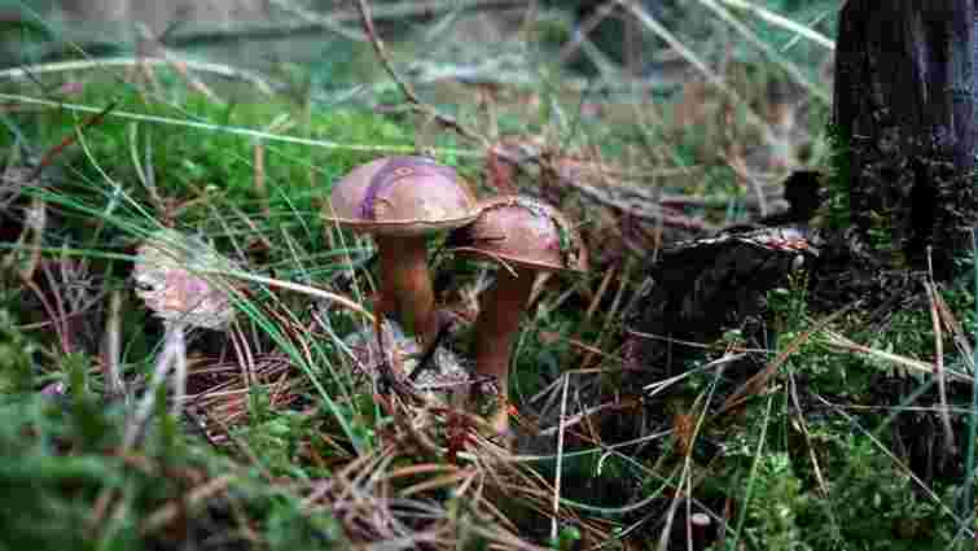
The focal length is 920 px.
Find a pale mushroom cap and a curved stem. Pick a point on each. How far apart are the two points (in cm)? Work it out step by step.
Pale mushroom cap: pixel (403, 197), depth ≈ 30.5 cm
Curved stem: pixel (501, 331), depth ≈ 34.4 cm
Gap in the image plane ≈ 5.7 cm
Depth gap = 34.4 - 30.5 = 3.9 cm
Distance = sqrt(gap in the image plane^2 + depth gap^2) = sqrt(5.7^2 + 3.9^2) = 6.9 cm
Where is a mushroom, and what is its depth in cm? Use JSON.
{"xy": [520, 263], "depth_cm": 31.5}
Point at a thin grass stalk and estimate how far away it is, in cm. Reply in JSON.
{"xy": [558, 462], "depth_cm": 30.6}
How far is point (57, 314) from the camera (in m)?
0.370
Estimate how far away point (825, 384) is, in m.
0.305
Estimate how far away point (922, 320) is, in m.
0.307
